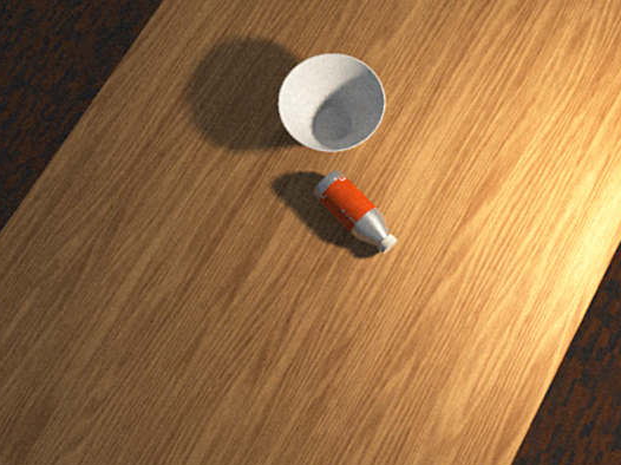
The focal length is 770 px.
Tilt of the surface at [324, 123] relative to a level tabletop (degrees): 0
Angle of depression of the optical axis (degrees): 74
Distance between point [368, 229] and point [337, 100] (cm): 23.9
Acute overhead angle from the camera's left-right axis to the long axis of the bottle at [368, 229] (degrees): 47
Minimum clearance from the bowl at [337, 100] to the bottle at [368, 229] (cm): 3.2
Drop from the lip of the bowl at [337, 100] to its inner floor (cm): 8.2
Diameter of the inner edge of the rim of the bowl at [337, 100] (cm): 16.1
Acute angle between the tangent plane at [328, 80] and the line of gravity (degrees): 32
